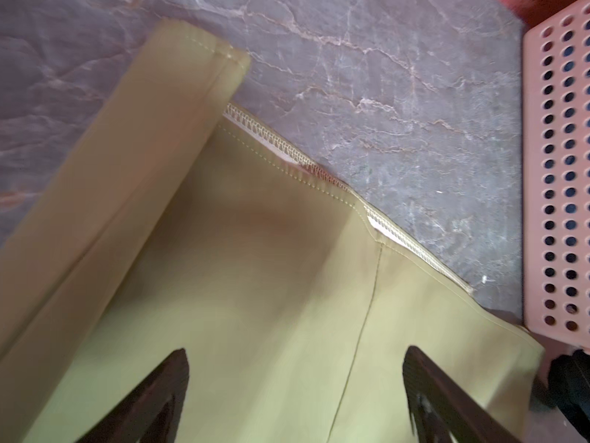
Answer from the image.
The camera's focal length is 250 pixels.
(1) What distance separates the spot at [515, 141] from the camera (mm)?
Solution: 272 mm
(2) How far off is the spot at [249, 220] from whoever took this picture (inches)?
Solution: 5.6 in
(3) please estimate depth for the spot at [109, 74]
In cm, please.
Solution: 11.8 cm
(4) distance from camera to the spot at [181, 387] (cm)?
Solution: 9.0 cm
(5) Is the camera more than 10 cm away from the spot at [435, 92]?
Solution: yes
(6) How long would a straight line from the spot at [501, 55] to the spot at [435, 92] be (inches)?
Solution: 4.9 in
